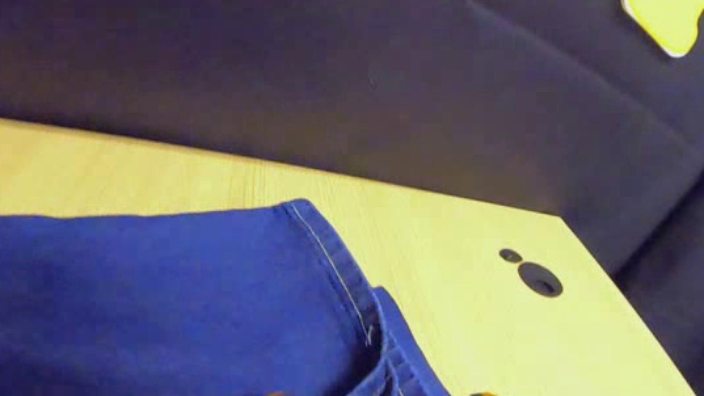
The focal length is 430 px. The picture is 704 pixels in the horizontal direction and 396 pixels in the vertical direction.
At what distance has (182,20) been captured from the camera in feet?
0.815

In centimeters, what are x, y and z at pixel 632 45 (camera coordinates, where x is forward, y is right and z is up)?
(29.9, 25.3, 16.4)

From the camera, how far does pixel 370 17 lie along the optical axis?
26.8cm

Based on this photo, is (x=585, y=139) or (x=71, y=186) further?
(x=585, y=139)

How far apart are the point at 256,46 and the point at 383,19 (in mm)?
92

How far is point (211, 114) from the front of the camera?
0.322 meters

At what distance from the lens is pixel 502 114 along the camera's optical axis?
35.5 cm

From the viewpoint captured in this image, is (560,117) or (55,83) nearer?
(55,83)

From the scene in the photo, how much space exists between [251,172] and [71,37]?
8.19 inches

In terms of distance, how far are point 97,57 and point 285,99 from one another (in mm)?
156

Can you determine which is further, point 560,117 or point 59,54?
point 560,117

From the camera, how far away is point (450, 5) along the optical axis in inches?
10.42

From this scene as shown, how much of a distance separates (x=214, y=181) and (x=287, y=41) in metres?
0.149

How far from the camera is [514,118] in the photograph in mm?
359

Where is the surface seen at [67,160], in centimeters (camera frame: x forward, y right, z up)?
(30.9, -25.3, 4.0)

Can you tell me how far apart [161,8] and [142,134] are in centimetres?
13.3

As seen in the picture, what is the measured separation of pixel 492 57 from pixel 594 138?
17.6cm

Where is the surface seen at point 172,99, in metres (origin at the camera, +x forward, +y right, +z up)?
(0.305, -0.144, 0.090)

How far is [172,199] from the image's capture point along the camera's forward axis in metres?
0.321

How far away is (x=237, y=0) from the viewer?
0.801 feet

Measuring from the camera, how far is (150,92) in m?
0.295
